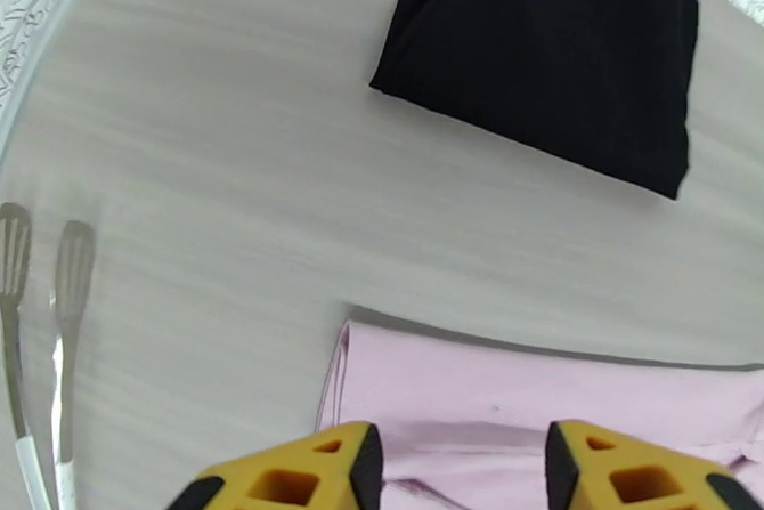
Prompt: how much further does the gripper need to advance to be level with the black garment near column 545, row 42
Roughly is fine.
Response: About 26 centimeters.

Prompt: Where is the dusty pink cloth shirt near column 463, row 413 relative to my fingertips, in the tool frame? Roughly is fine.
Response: 1 centimeter right, then 14 centimeters down, then 12 centimeters forward.

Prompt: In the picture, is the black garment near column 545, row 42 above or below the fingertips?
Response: The black garment near column 545, row 42 appears above the fingertips in the picture.

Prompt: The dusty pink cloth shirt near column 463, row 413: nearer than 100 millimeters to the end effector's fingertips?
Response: No.

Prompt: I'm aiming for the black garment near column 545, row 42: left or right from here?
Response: Right.

